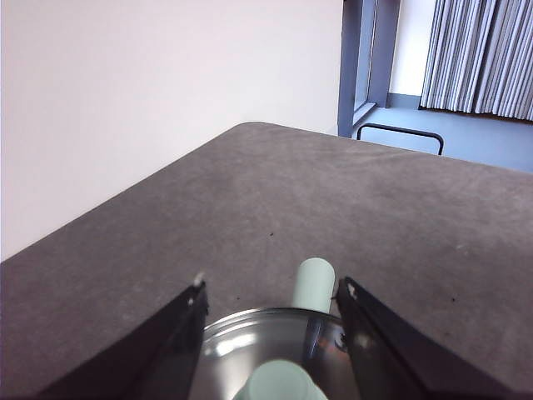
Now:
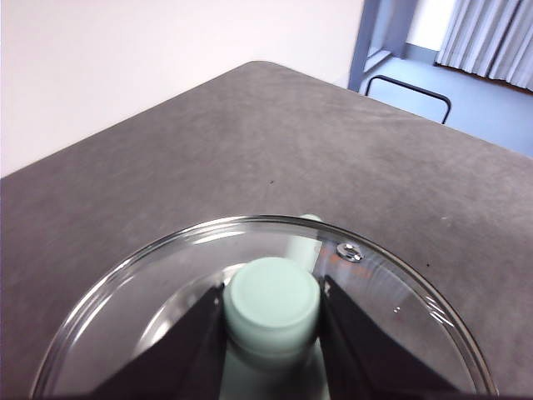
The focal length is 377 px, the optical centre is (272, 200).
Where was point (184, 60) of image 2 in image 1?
[172, 130]
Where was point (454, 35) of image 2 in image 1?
[432, 79]
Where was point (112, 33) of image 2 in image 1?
[96, 112]
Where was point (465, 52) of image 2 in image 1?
[446, 94]
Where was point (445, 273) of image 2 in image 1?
[474, 306]
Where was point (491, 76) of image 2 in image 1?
[477, 110]
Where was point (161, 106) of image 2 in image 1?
[153, 176]
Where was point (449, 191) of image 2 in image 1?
[459, 218]
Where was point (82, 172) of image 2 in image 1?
[73, 252]
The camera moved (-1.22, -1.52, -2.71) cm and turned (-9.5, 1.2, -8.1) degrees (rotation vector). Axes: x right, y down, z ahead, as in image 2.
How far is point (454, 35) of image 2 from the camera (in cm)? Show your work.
Match in image 1: (432, 79)
Lens distortion: small
With the camera's turn undone = (432, 79) rotated by (9.5, -1.2, 8.1) degrees = (454, 33)
Disparity in y = 33 − 35 = -2 px, too small to triangulate
Estimated depth ≈ 302.2 cm
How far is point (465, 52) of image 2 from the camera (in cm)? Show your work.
Match in image 1: (446, 94)
Lens distortion: small
With the camera's turn undone = (446, 94) rotated by (9.5, -1.2, 8.1) degrees = (464, 51)
Disparity in x = 464 − 465 = -1 px, too small to triangulate
Estimated depth ≈ 304.4 cm
